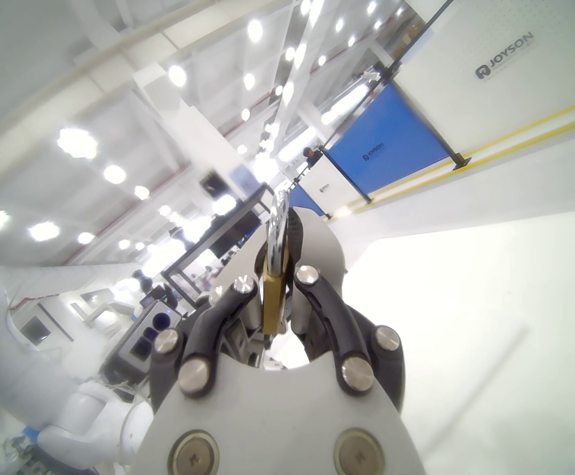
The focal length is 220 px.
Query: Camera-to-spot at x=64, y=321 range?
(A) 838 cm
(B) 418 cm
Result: (B)
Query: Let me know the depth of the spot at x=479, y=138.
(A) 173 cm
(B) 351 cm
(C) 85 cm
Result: (A)
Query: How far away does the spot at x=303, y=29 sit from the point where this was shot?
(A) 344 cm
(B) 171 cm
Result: (A)
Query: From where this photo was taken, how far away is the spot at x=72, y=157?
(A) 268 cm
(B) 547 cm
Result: (A)
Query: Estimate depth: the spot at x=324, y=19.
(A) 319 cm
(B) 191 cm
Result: (A)
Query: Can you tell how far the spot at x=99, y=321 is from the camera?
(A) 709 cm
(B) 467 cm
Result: (B)
